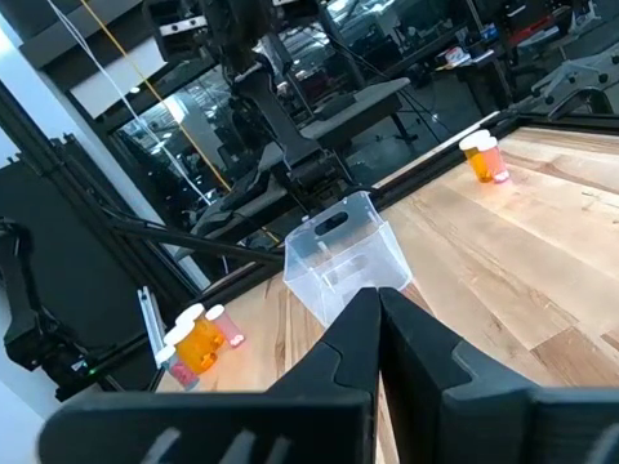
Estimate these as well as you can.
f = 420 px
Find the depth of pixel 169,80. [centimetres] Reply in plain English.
Pixel 169,80 appears at a camera distance of 357.7 cm.
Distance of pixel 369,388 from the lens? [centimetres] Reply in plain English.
Measured from the camera, pixel 369,388 is 5.9 cm away.
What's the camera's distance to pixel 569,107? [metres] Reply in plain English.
Relative to the camera, pixel 569,107 sits at a depth of 0.604 m.
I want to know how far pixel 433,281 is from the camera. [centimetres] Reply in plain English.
The camera sees pixel 433,281 at a depth of 46.1 cm.
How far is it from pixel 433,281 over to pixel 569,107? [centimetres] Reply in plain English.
The Euclidean distance from pixel 433,281 to pixel 569,107 measures 38.3 cm.
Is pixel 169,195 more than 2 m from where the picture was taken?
Yes
